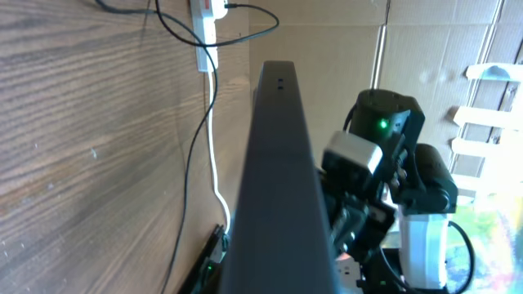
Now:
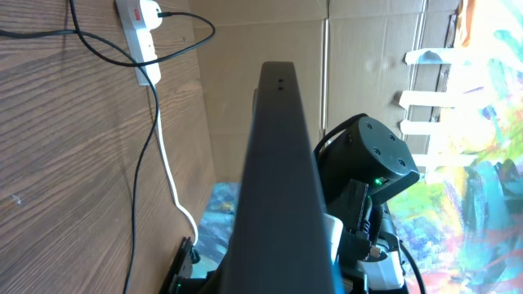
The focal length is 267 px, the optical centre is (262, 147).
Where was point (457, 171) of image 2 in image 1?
[513, 202]
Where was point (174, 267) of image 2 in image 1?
[206, 250]
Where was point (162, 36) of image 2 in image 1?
[223, 28]
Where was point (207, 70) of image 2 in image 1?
[257, 67]
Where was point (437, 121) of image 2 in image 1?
[496, 143]
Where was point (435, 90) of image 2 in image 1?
[498, 109]
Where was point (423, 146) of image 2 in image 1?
[476, 169]
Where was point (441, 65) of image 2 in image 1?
[508, 83]
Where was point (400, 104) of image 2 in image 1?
[454, 120]
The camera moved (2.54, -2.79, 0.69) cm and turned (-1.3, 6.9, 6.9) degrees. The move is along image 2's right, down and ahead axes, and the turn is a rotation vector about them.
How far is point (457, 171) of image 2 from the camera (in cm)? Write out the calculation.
Same point in image 1: (513, 202)
Lens distortion: small
Corrected for the turn = (513, 202) rotated by (1.3, -6.9, -6.9) degrees = (462, 165)
Parallax in y = 165 - 171 = -6 px, too small to triangulate
Depth by eye ≈ 103.0 cm
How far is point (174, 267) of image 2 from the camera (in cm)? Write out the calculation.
Same point in image 1: (206, 250)
Lens distortion: small
Corrected for the turn = (206, 250) rotated by (1.3, -6.9, -6.9) degrees = (185, 254)
Parallax in y = 254 - 267 = -13 px
Pixels from centre = 254 - 147 = 107 px
Depth = (focal length * move down - pixels from centre * move ahead) / parallax = (267 * (-2.79) - 107 * 0.69) / (-13) = (-744.93 - 73.83) / (-13) = -818.76 / (-13) = 63.0 cm
